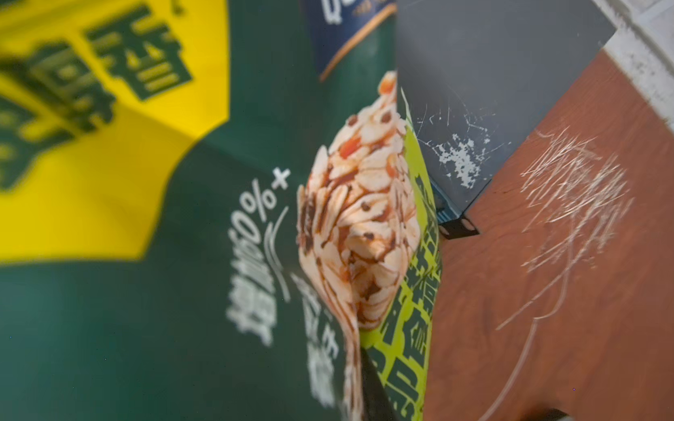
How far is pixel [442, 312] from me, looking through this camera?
Roughly 236 millimeters from the viewpoint.

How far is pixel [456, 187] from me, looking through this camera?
Roughly 212 millimeters from the viewpoint.

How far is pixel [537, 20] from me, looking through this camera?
Roughly 271 millimeters from the viewpoint.

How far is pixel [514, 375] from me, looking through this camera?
Roughly 239 millimeters from the viewpoint.

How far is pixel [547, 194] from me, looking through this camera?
Roughly 290 millimeters from the viewpoint.

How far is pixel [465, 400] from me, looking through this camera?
Roughly 225 millimeters from the viewpoint.

